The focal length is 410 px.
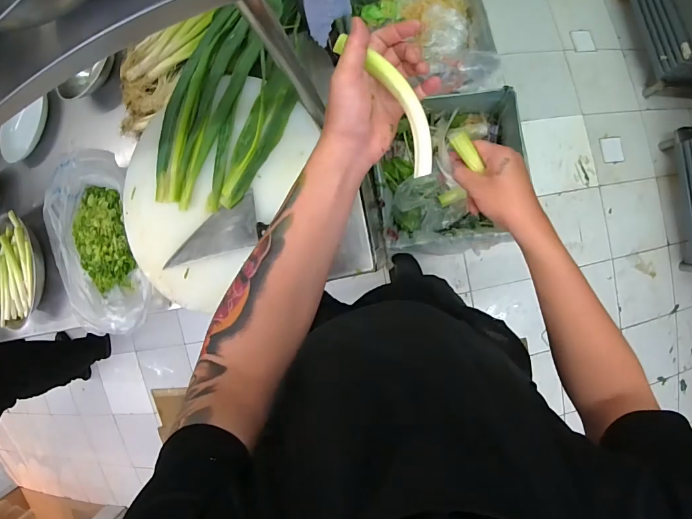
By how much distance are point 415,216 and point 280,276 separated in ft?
2.245

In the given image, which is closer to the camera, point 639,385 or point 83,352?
point 639,385

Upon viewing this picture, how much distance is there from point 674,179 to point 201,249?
68.06 inches

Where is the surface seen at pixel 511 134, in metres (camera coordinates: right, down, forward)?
(0.371, -0.292, 0.861)

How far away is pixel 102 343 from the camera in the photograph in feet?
5.103

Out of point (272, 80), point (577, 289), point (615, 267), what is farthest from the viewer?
point (615, 267)

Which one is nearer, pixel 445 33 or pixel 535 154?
pixel 445 33

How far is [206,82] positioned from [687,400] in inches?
80.62

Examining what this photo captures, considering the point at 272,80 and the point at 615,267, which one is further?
the point at 615,267

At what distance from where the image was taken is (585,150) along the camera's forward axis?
4.335 feet

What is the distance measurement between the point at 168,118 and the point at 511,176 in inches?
20.87

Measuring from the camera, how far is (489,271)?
4.546 feet

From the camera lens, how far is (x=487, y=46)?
2.707 ft

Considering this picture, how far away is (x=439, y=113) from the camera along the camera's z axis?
3.226 ft

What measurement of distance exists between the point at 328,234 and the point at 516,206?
215 millimetres

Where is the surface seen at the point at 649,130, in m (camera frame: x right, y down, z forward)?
(1.210, -0.544, 1.279)

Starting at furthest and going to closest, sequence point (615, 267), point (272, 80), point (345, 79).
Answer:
point (615, 267)
point (272, 80)
point (345, 79)

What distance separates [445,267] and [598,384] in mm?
1073

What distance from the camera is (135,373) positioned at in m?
1.648

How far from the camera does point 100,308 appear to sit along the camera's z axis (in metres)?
0.661

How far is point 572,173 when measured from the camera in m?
1.342

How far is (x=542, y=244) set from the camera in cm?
42.6

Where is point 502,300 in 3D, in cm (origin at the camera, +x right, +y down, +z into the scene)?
(56.5, 15.3, 141.3)
